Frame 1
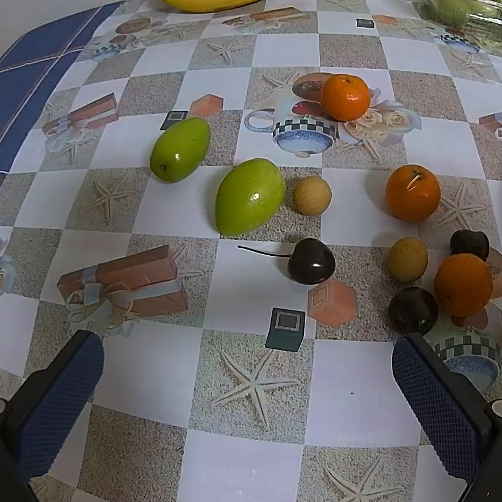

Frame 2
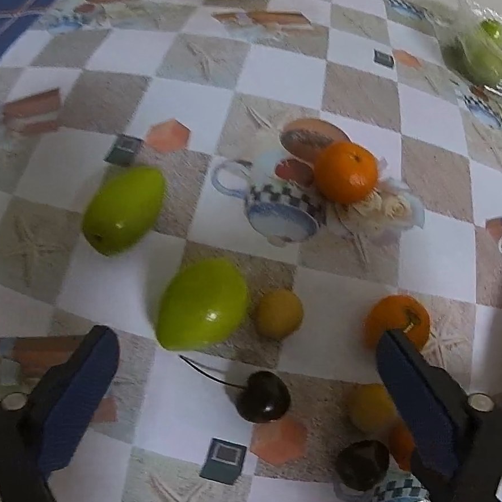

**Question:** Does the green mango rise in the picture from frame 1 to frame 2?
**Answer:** no

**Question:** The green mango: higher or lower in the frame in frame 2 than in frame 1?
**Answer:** lower

